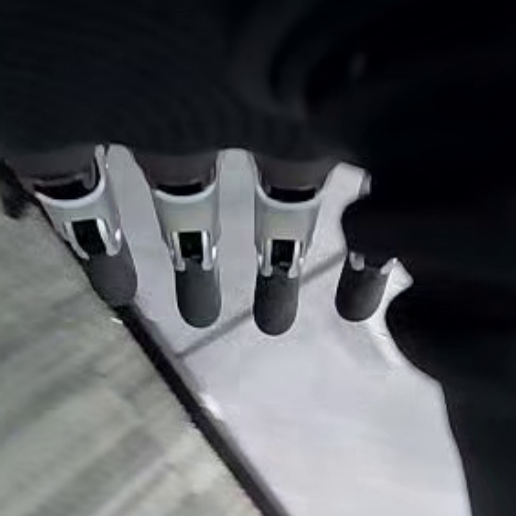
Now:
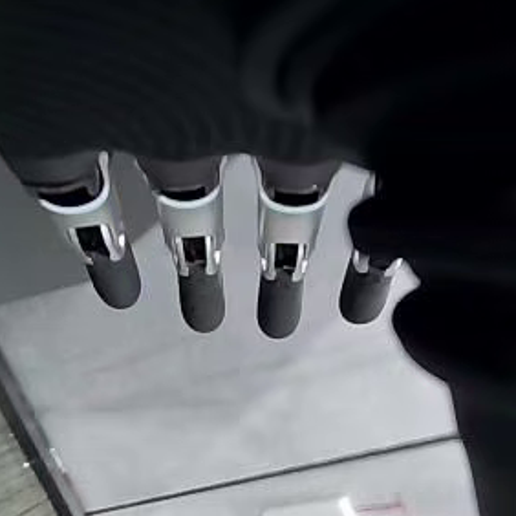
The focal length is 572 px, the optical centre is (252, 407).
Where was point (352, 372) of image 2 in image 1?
hidden
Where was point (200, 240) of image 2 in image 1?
on the gripper
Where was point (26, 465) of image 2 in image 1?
[117, 320]
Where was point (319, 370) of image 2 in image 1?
hidden
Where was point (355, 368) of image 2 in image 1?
hidden
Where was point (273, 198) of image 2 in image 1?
on the gripper
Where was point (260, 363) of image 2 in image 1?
hidden
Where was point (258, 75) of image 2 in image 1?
on the gripper
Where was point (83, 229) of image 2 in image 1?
on the gripper
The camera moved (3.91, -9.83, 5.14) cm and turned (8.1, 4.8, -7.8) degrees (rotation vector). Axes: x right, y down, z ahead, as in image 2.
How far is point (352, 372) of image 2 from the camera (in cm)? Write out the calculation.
Same point in image 1: hidden, so can't triangulate
Depth by eye ≈ 38.2 cm
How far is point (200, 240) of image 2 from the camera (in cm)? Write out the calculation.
Same point in image 1: it moves with the camera, so can't triangulate
Depth by eye ≈ 16.3 cm
